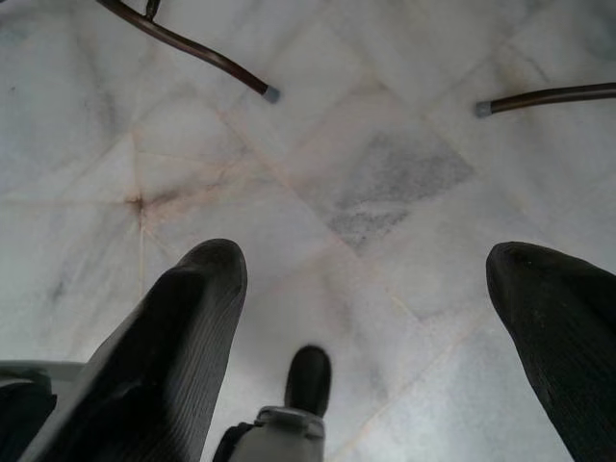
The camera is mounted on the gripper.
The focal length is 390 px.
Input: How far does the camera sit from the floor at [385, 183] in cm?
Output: about 67.4 cm
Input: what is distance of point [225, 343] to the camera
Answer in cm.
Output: about 8.5 cm
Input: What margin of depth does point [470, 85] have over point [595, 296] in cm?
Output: about 63.1 cm
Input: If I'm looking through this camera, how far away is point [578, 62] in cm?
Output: about 72.9 cm
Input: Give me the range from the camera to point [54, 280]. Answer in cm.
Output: about 71.9 cm
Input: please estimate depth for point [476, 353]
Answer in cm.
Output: about 61.7 cm
